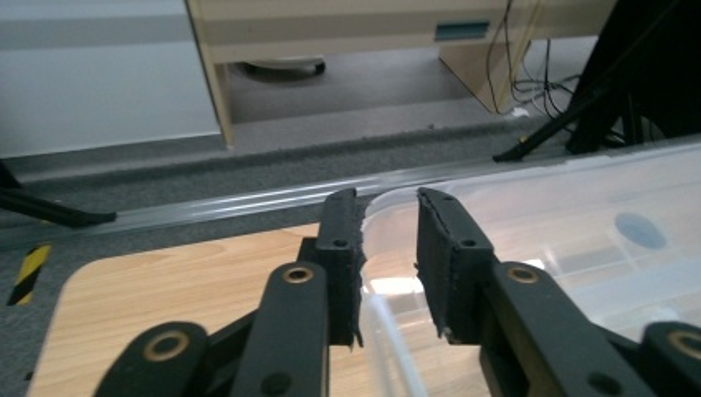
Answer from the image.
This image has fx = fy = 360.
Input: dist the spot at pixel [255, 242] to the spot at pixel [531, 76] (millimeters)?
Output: 1765 millimetres
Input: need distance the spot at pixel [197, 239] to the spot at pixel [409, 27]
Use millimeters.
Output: 993 millimetres
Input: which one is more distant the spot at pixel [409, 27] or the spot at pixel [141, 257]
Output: The spot at pixel [409, 27]
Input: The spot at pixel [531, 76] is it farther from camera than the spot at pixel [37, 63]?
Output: Yes
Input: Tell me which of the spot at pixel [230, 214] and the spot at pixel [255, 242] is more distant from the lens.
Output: The spot at pixel [230, 214]
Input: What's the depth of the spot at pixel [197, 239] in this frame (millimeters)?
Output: 1073 millimetres
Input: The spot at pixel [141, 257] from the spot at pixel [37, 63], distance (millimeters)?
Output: 1055 millimetres
